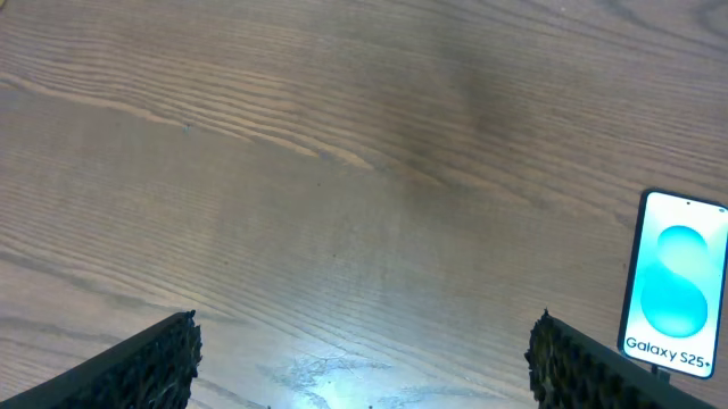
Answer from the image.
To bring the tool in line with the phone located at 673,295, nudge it right.
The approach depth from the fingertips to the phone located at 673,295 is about 19.0 cm.
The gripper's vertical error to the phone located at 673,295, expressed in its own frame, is 14.7 cm down.
